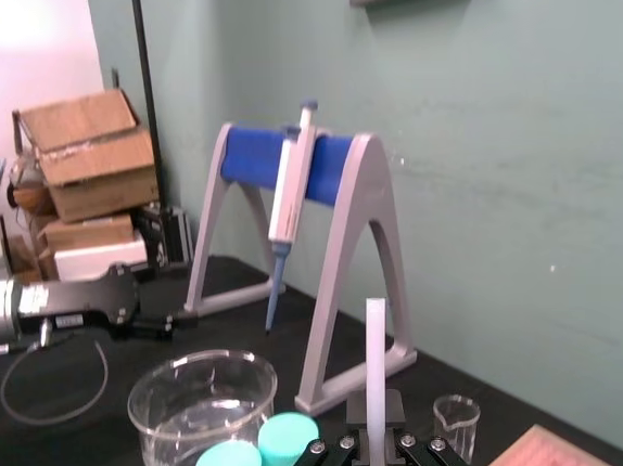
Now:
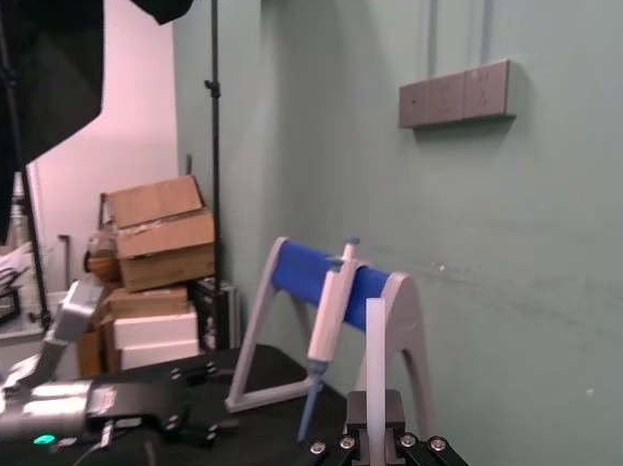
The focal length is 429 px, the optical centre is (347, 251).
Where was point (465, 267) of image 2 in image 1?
[426, 157]
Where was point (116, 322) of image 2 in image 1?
[56, 255]
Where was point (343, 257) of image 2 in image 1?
[300, 124]
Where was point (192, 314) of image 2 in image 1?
[140, 243]
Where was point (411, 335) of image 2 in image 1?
[381, 204]
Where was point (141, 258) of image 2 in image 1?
[73, 185]
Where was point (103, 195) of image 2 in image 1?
[16, 114]
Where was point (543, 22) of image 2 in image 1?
out of view
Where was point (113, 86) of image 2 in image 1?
out of view
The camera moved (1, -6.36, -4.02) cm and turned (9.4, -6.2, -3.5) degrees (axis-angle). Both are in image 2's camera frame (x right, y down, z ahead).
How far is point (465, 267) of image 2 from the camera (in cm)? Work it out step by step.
Same point in image 1: (426, 157)
Lens distortion: small
Corrected for the turn = (426, 157) rotated by (-9.4, 6.2, 3.5) degrees = (477, 234)
Parallax in y = 234 - 267 = -33 px
Pixels from centre = 234 - 251 = -17 px
Depth = (focal length · move down - pixels from centre · move ahead) / parallax = (429 · (-6.36) - (-17) · (-4.02)) / (-33) = (-2728.44 - 68.34) / (-33) = -2796.78 / (-33) = 84.8 cm
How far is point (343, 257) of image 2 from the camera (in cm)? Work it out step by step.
Same point in image 1: (300, 124)
Lens distortion: small
Corrected for the turn = (300, 124) rotated by (-9.4, 6.2, 3.5) degrees = (353, 197)
Parallax in y = 197 - 257 = -60 px
Pixels from centre = 197 - 251 = -54 px
Depth = (focal length · move down - pixels from centre · move ahead) / parallax = (429 · (-6.36) - (-54) · (-4.02)) / (-60) = (-2728.44 - 217.08) / (-60) = -2945.52 / (-60) = 49.1 cm
